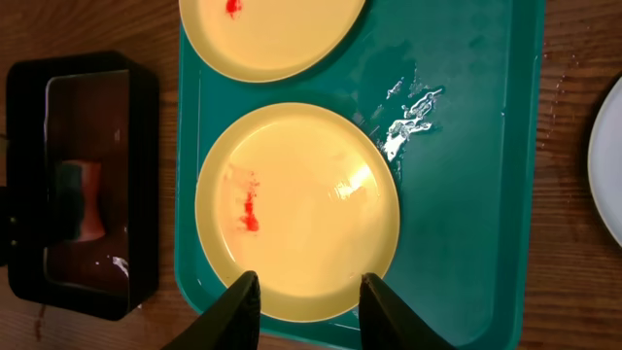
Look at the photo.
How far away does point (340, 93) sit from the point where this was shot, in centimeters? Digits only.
27.2
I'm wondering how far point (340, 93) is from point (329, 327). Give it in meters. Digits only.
0.205
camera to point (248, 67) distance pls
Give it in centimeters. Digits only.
29.4
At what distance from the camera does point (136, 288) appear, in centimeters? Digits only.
31.5
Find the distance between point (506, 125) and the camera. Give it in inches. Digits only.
9.1
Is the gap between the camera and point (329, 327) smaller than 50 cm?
Yes
